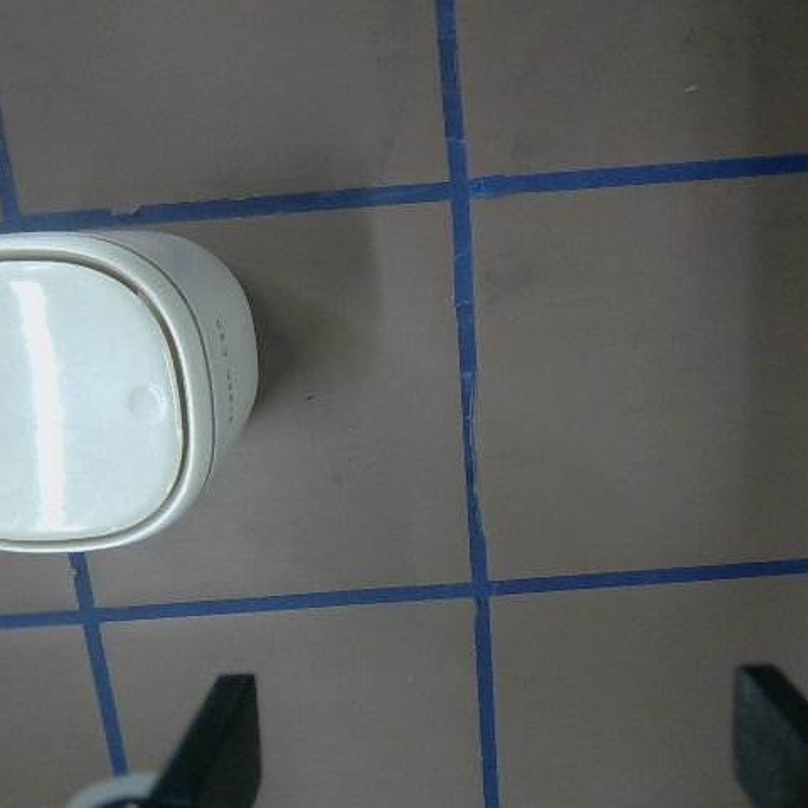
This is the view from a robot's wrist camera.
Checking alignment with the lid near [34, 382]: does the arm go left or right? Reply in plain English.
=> The lid near [34, 382] lies to the gripper's left.
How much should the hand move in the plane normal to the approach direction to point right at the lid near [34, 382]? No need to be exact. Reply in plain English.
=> The sideways and vertical offset from the gripper's axis to the lid near [34, 382] is 16 centimetres to the left and 5 centimetres up.
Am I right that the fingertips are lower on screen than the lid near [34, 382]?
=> Yes.
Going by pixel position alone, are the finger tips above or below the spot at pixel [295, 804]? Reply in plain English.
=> In the camera image, the finger tips are above the spot at pixel [295, 804].
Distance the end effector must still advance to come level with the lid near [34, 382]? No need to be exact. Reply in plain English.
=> The approach depth from the fingertips to the lid near [34, 382] is about 15 centimetres.
